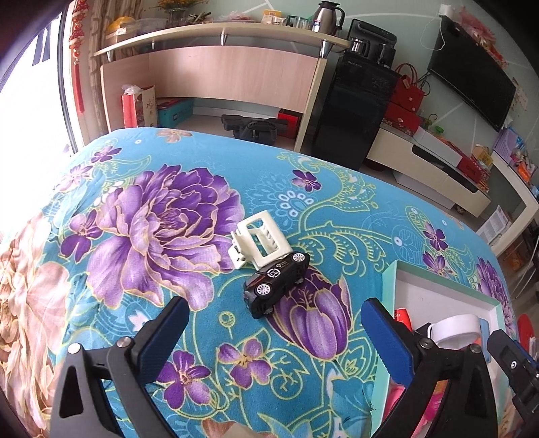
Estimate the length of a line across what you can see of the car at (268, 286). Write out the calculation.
Physical span ≈ 6.7 cm
Edge pixels: (247, 308), (303, 252)
Span in pixels = √((303 - 247)² + (308 - 252)²) = 79 px
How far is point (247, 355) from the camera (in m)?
0.145
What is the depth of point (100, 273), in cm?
15.3
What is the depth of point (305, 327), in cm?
17.0
